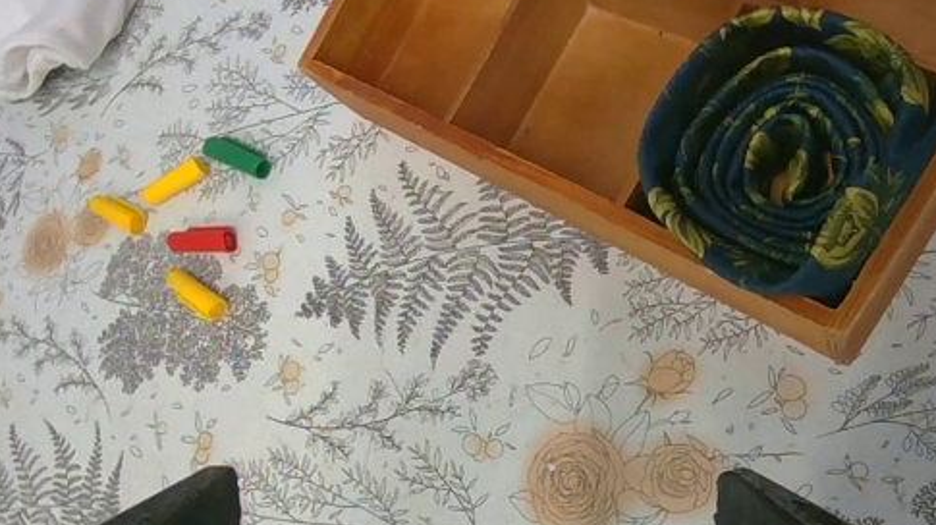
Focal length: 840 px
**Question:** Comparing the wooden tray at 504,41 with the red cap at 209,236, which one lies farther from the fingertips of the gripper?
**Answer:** red cap

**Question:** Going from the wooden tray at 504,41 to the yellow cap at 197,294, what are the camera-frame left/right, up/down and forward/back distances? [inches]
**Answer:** left by 6.1, down by 3.6, forward by 3.7

